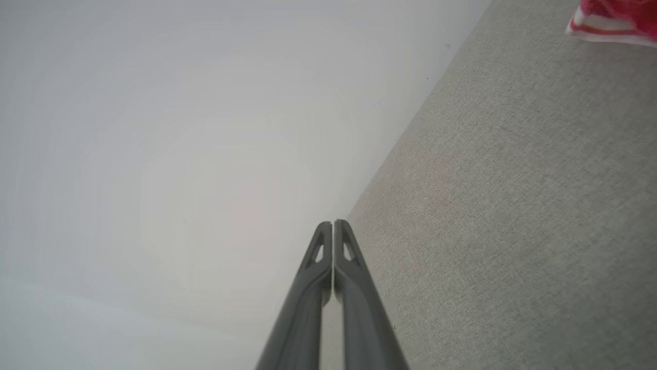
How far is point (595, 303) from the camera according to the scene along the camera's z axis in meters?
0.118

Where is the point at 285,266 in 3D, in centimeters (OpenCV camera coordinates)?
(-13.2, 26.2, 79.8)

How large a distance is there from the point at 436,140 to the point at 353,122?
0.299m

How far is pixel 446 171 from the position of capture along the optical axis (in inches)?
9.80

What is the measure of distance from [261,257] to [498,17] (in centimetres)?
75.3

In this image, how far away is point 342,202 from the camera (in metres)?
0.684

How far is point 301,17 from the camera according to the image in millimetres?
462

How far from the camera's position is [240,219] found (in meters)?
0.685

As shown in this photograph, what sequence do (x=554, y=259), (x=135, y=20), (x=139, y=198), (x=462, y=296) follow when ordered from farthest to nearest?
(x=139, y=198), (x=135, y=20), (x=462, y=296), (x=554, y=259)

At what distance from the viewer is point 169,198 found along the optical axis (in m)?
0.623

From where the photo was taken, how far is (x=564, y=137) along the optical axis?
0.157m

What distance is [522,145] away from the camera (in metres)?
0.183

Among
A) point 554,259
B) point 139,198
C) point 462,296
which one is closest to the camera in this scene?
point 554,259

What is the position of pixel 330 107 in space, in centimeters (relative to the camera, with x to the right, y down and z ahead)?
(0.7, -16.4, 54.9)

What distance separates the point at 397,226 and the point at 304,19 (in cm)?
41.1

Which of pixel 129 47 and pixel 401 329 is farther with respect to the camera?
pixel 129 47

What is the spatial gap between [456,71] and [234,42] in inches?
15.31

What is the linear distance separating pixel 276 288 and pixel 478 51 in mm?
831

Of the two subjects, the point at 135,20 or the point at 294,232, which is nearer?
the point at 135,20

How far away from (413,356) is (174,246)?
71.5cm

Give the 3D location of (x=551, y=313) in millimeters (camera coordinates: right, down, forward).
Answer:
(123, 72, 133)

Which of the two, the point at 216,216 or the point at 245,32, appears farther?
the point at 216,216

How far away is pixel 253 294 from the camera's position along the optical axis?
0.855 meters
